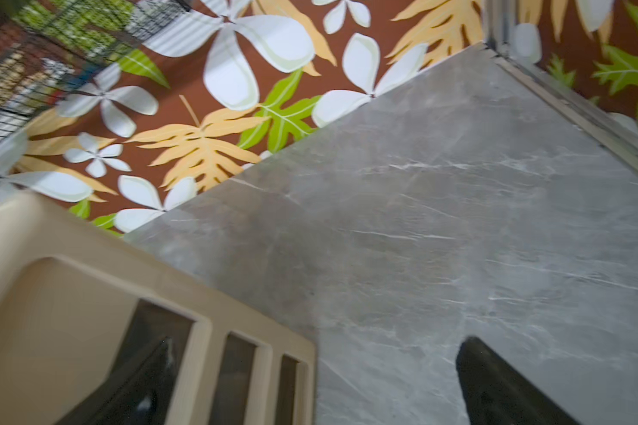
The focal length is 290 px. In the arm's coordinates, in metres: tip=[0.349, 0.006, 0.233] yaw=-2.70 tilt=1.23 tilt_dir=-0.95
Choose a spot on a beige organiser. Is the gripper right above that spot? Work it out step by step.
Beige organiser: pixel (25, 287)
Spot straight below the gripper: (436, 422)
Error right in the image: about -0.112 m
Error up in the image: about 0.024 m
Image right, in the arm's axes = (cos(yaw), sin(yaw)) = (cos(-2.70), sin(-2.70)) = (-0.904, -0.427)
Image up, in the arm's axes = (-sin(yaw), cos(yaw)) = (0.427, -0.904)
Move = error right * image right + error up * image up = -0.112 * (-0.904, -0.427) + 0.024 * (0.427, -0.904) = (0.111, 0.026) m
Target = tip + move = (0.349, 0.006) + (0.111, 0.026) = (0.460, 0.032) m
Length of the move = sqrt(0.111^2 + 0.026^2) = 0.114 m
Lined up (within 0.02 m)? 0.114 >= 0.02, so no
